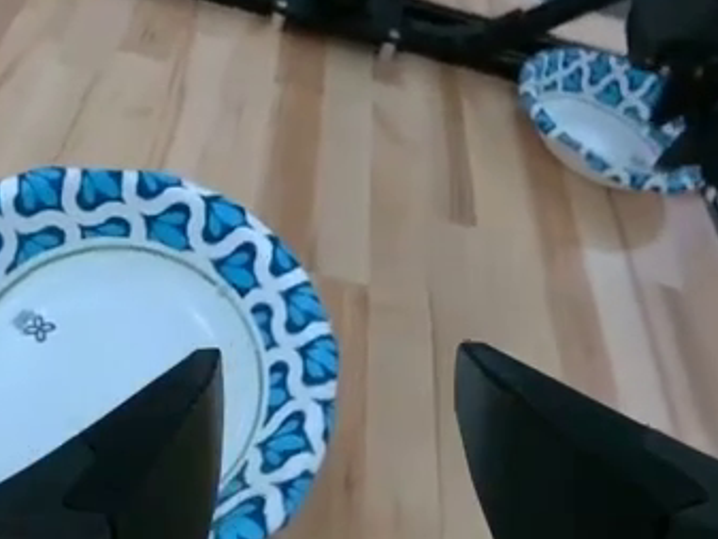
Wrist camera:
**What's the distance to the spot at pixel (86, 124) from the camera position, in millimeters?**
484

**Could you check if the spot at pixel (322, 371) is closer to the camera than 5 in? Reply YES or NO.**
NO

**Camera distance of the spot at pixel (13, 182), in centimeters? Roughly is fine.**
27

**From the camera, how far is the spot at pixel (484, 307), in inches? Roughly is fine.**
20

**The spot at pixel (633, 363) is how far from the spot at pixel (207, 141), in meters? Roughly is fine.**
0.35

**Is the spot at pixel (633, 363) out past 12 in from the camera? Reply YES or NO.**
YES

